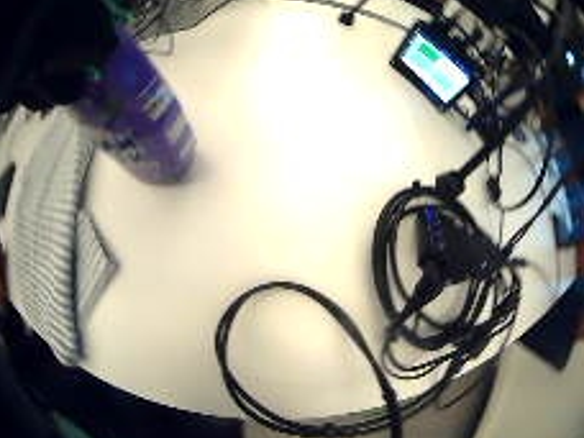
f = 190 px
From this vantage point, how far off is point (193, 160)? 16.1cm.
Let me check the distance from point (354, 108) to point (190, 300). 26.5cm.
From the camera, how far is point (354, 108)? 20.9cm.
